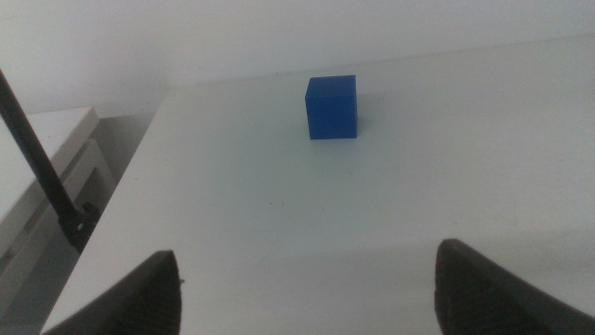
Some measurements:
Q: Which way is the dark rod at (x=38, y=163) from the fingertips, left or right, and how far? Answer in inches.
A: 10.0 in left or so.
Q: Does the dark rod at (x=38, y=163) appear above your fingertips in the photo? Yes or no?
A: Yes.
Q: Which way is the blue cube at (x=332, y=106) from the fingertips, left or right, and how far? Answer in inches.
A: 1.2 in right or so.
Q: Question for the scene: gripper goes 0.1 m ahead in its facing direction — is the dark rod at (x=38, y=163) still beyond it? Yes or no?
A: Yes.
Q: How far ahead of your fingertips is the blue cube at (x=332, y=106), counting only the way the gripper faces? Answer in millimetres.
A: 302 mm.
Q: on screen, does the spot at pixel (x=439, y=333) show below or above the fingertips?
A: The spot at pixel (x=439, y=333) appears below the fingertips in the picture.
